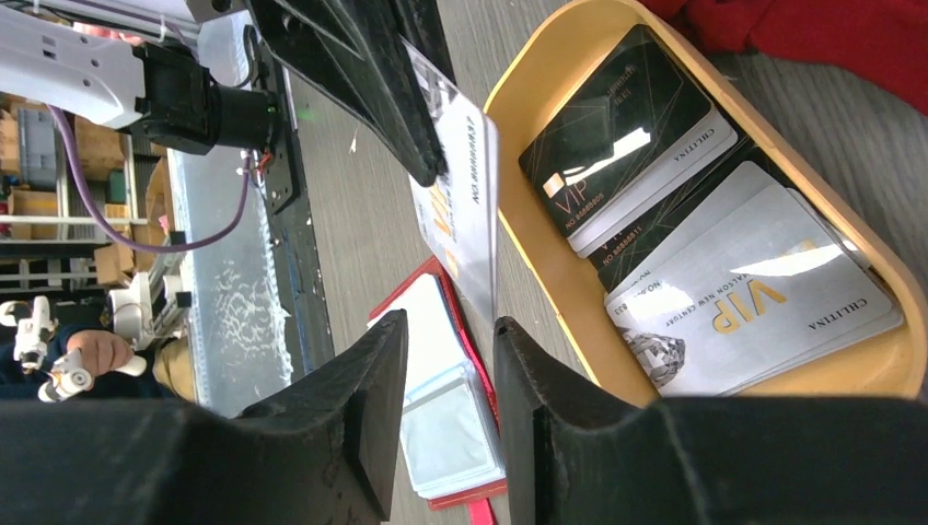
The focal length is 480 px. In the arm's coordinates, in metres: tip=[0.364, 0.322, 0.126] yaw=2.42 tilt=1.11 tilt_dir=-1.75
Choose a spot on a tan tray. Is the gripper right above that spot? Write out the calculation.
Tan tray: pixel (874, 369)
Where the gripper would land: (592, 308)
Offset right in the picture ~ 0.095 m
Offset up in the picture ~ -0.015 m
Picture right, in the arm's axes = (cos(yaw), sin(yaw)) = (cos(2.42), sin(2.42)) = (-0.751, 0.661)
Picture up, in the arm's axes = (-sin(yaw), cos(yaw)) = (-0.661, -0.751)
Move = offset right * picture right + offset up * picture up = 0.095 * (-0.751, 0.661) + (-0.015) * (-0.661, -0.751) = (-0.061, 0.074) m
New position = tip + move = (0.364, 0.322) + (-0.061, 0.074) = (0.303, 0.396) m
Length of the move = sqrt((-0.061)**2 + 0.074**2) = 0.096 m
Lined up (within 0.02 m)? 0.096 >= 0.02, so no
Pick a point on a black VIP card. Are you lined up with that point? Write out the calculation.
Black VIP card: pixel (639, 103)
Where the gripper would land: (592, 308)
Offset right in the picture ~ 0.019 m
Offset up in the picture ~ 0.089 m
Picture right, in the arm's axes = (cos(yaw), sin(yaw)) = (cos(2.42), sin(2.42)) = (-0.751, 0.661)
Picture up, in the arm's axes = (-sin(yaw), cos(yaw)) = (-0.661, -0.751)
Move = offset right * picture right + offset up * picture up = 0.019 * (-0.751, 0.661) + 0.089 * (-0.661, -0.751) = (-0.073, -0.054) m
New position = tip + move = (0.364, 0.322) + (-0.073, -0.054) = (0.291, 0.268) m
Length of the move = sqrt((-0.073)**2 + (-0.054)**2) = 0.091 m
Lined up (within 0.02 m)? 0.091 >= 0.02, so no
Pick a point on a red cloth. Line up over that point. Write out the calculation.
Red cloth: pixel (865, 35)
Where the gripper would land: (592, 308)
Offset right in the picture ~ 0.093 m
Offset up in the picture ~ 0.093 m
Picture right, in the arm's axes = (cos(yaw), sin(yaw)) = (cos(2.42), sin(2.42)) = (-0.751, 0.661)
Picture up, in the arm's axes = (-sin(yaw), cos(yaw)) = (-0.661, -0.751)
Move = offset right * picture right + offset up * picture up = 0.093 * (-0.751, 0.661) + 0.093 * (-0.661, -0.751) = (-0.131, -0.008) m
New position = tip + move = (0.364, 0.322) + (-0.131, -0.008) = (0.233, 0.314) m
Length of the move = sqrt((-0.131)**2 + (-0.008)**2) = 0.131 m
Already lined up (within 0.02 m)? 0.131 >= 0.02, so no
